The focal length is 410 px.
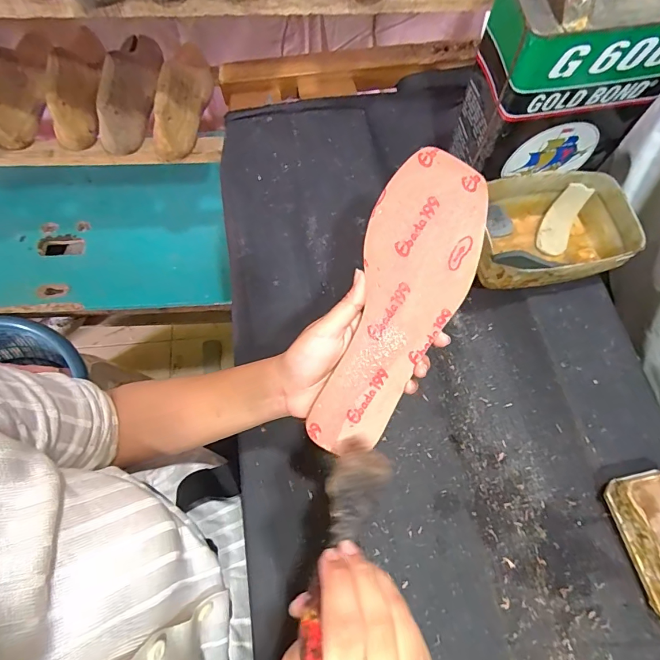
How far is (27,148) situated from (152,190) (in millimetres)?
298

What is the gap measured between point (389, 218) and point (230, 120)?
0.422 meters

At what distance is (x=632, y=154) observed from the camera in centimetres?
65.7

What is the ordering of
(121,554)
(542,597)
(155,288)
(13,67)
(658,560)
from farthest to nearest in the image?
(155,288)
(13,67)
(542,597)
(658,560)
(121,554)

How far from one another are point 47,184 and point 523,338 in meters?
0.976

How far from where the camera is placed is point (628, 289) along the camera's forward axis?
2.729 ft

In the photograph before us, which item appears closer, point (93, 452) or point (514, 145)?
point (93, 452)

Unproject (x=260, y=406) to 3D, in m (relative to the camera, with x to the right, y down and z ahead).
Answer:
(-0.058, 0.063, 0.338)

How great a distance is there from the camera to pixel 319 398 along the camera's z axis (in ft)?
1.055

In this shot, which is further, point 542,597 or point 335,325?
point 542,597

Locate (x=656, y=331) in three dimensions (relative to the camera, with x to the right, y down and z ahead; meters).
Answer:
(0.479, 0.002, 0.601)

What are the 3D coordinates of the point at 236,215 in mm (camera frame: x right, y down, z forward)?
(-124, -152, 544)

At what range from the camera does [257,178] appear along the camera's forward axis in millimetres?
566

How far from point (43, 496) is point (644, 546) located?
1.573 feet

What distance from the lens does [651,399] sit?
45.4 cm

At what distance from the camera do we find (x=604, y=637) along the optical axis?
39.1cm

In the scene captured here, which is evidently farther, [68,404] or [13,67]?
[13,67]

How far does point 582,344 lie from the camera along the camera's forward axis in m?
0.479

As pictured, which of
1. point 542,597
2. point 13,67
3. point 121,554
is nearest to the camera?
point 121,554

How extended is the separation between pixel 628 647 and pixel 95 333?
1417 mm

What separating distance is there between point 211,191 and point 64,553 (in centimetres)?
79.2

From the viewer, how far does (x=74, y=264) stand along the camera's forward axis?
81.5 centimetres

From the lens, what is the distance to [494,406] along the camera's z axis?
0.487 m
